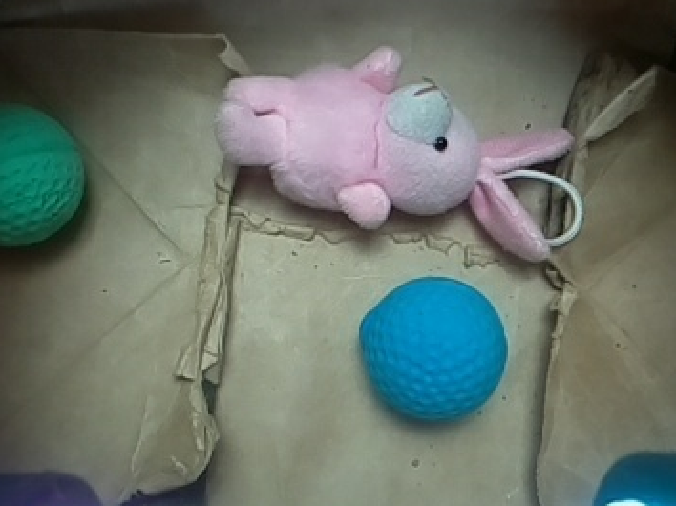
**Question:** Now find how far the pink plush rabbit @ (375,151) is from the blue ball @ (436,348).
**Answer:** about 2.3 inches

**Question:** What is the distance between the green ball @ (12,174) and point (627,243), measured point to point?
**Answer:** about 7.5 inches

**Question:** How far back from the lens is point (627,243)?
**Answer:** about 8.2 inches

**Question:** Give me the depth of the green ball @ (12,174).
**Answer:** about 6.7 inches

